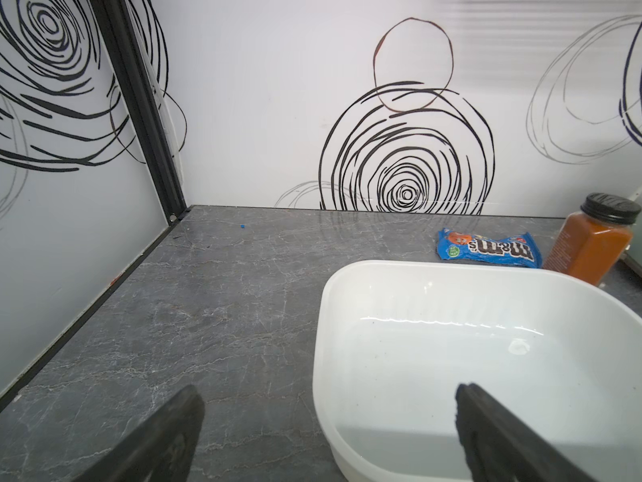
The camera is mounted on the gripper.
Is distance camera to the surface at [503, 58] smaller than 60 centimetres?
yes
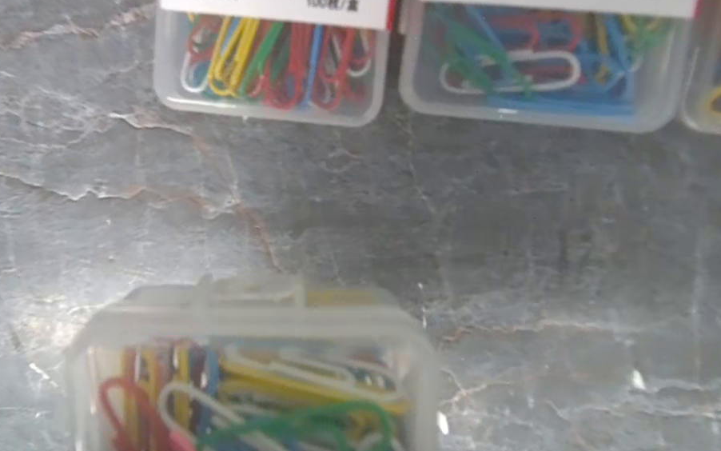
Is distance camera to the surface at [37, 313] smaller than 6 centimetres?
no
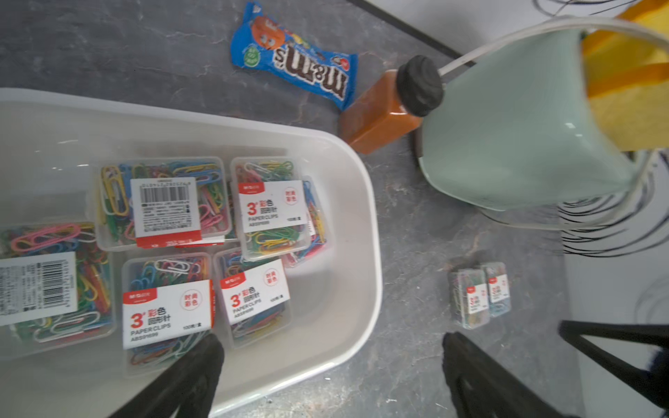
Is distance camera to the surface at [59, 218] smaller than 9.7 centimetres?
no
